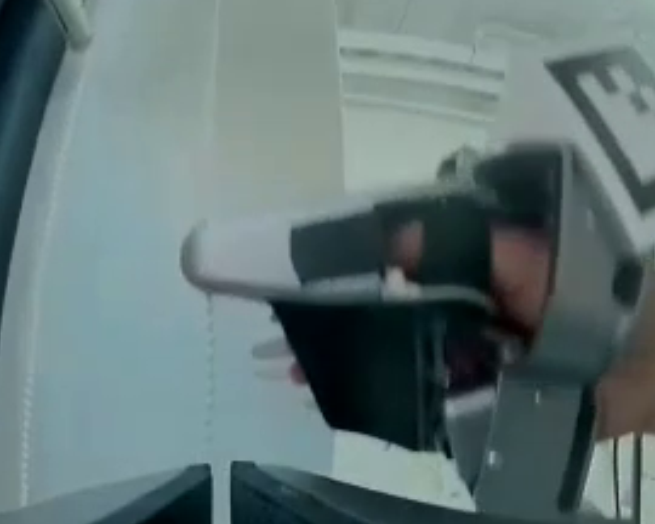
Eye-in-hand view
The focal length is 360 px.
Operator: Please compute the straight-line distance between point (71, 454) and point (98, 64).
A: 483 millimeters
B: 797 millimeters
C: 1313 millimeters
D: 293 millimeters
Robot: D: 293 millimeters
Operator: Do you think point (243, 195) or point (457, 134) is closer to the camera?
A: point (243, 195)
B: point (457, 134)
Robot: A: point (243, 195)
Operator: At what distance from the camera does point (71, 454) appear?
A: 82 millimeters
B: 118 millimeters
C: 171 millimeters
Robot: C: 171 millimeters
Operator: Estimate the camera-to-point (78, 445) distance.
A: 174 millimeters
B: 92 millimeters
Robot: A: 174 millimeters
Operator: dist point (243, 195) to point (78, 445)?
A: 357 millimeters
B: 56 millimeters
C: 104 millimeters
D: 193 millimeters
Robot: D: 193 millimeters
